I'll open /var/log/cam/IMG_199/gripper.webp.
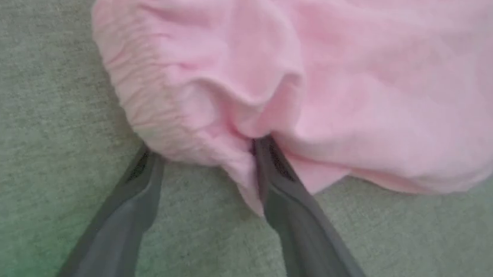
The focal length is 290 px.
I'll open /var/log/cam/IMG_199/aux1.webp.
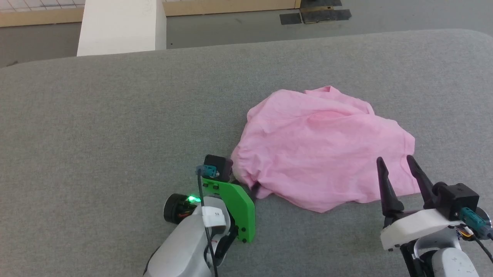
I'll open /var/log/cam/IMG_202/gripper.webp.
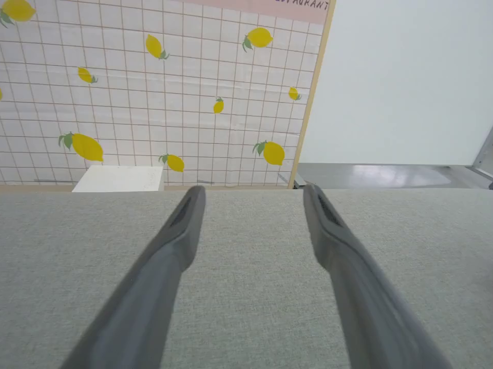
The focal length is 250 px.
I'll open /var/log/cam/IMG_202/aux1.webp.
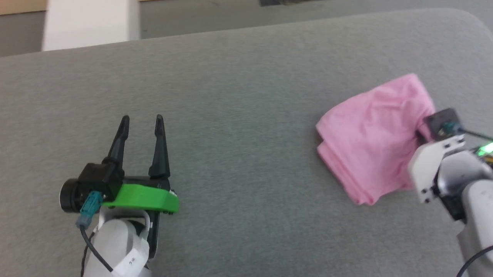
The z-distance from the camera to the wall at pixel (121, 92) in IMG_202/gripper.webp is 68 cm.
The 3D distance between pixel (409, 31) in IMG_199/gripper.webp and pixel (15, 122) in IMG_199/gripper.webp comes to 17 cm.
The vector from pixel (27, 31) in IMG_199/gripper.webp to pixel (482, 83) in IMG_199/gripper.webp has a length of 23 cm.
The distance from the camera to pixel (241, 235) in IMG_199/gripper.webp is 10 cm.
